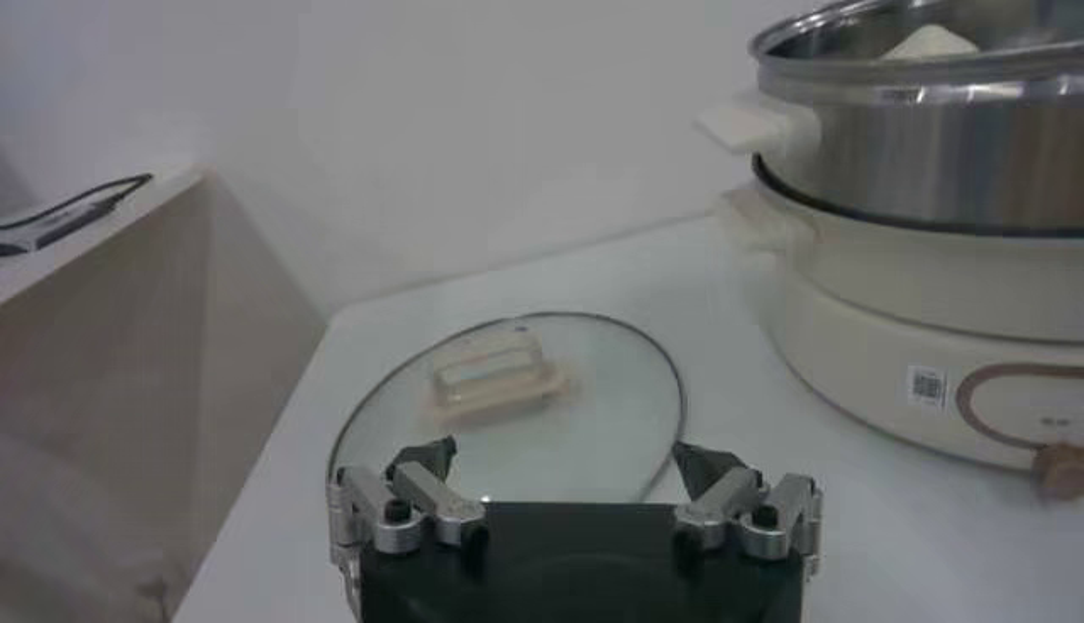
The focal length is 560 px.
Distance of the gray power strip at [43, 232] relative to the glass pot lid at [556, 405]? 40.6 centimeters.
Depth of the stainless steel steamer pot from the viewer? 22.1 centimeters.
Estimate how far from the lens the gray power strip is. 41.0 centimeters.
